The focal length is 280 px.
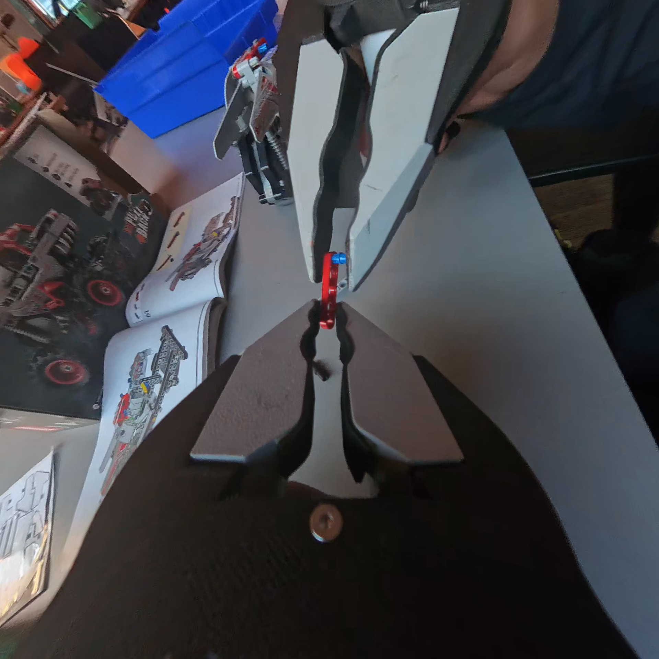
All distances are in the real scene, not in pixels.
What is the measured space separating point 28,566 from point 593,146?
585mm

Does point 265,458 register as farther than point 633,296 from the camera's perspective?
No

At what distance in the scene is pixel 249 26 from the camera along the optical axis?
0.433m

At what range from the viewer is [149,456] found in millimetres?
64

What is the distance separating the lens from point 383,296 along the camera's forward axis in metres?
0.186

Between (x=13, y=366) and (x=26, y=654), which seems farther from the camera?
(x=13, y=366)

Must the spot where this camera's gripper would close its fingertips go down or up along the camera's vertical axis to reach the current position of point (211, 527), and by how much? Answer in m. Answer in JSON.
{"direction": "down", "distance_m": 0.050}

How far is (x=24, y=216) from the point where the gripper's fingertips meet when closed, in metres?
0.283

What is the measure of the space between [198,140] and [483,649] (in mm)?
607

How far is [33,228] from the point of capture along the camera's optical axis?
0.239m

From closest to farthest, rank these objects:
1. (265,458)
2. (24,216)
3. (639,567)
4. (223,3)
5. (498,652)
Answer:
(498,652), (265,458), (639,567), (24,216), (223,3)

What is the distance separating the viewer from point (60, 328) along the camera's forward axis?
9.38 inches

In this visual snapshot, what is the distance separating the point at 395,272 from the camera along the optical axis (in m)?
0.190

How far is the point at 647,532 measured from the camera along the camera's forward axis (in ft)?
0.323

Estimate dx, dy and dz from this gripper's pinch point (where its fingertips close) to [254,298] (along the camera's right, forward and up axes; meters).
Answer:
(-0.065, 0.088, 0.012)

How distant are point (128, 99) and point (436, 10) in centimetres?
64.8

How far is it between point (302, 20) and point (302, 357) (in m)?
0.146

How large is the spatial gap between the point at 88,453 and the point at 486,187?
1.267ft

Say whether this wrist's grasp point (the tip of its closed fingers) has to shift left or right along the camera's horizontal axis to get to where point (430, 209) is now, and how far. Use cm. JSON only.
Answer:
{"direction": "right", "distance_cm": 7.3}

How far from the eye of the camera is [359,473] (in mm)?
143

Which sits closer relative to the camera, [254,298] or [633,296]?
[633,296]

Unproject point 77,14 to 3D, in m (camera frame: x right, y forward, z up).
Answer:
(-2.419, 2.653, 3.018)

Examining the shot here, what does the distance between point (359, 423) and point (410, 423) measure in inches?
0.52

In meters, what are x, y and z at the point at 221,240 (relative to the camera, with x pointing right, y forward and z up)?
(-0.114, 0.292, 0.094)

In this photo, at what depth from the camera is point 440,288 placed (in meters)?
0.171

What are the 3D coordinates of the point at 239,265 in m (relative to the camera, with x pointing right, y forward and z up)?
(-0.088, 0.270, 0.062)

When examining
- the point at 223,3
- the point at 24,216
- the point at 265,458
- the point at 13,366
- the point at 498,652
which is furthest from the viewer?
the point at 223,3
